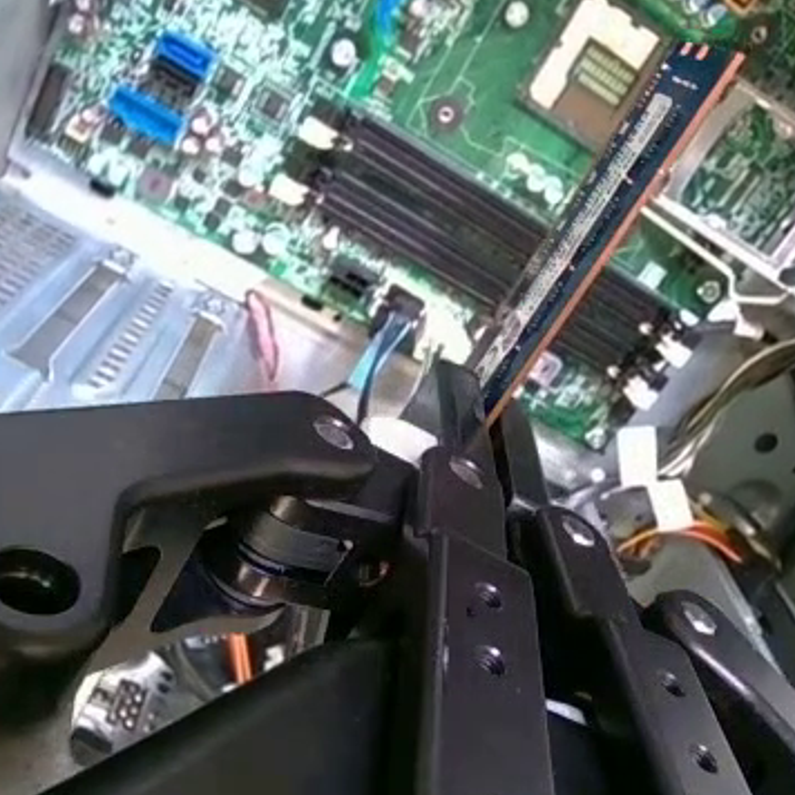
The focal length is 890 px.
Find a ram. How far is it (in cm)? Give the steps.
Position in the image: (608, 206)
Endpoints: (484, 390), (713, 48)
Size in pixels = sqrt((713 - 484)**2 + (390 - 48)**2) = 412 px
Actual size ~ 6.3 cm
Depth = focal length * actual size / size in pixels = 890 * 6.3 / 412 = 13.6 cm
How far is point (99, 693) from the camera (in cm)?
32.5
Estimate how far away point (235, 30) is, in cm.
28.4
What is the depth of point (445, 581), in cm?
9.1
